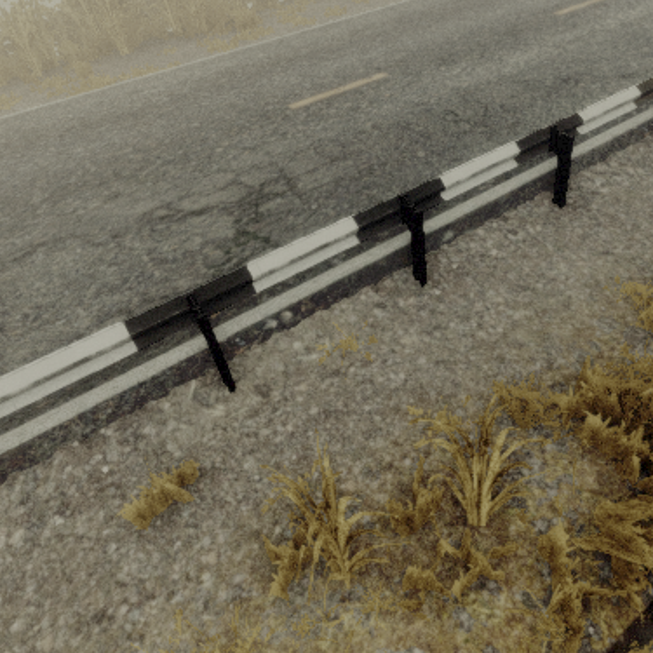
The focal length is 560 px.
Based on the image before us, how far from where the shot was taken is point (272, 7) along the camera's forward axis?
13.2 m

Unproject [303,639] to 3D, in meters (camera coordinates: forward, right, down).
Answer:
(3.56, -0.10, 1.80)

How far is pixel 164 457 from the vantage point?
4623 mm

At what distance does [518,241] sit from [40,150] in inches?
270

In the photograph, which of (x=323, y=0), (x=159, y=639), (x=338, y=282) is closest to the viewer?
(x=159, y=639)

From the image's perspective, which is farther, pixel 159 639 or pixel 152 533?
pixel 152 533

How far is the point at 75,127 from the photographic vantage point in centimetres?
880

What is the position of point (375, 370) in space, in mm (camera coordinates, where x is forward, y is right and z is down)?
(4835, 440, 345)

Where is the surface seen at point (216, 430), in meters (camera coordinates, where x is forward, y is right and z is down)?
(4.70, -0.83, 0.79)

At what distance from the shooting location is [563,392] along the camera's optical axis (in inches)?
157

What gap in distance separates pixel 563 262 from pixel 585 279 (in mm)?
318

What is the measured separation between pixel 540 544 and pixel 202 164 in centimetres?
591

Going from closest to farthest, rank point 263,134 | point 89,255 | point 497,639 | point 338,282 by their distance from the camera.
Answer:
1. point 497,639
2. point 338,282
3. point 89,255
4. point 263,134

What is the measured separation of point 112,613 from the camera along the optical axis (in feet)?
12.8

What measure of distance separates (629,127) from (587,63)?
2.09 metres

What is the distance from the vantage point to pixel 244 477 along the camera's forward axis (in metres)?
4.37

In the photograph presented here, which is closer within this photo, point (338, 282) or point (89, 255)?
point (338, 282)

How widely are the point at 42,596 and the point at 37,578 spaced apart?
0.45ft

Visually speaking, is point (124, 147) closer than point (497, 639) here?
No

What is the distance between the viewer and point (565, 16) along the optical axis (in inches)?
375

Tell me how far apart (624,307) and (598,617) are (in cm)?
260

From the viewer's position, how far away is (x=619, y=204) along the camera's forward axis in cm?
583

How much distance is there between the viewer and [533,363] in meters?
4.58
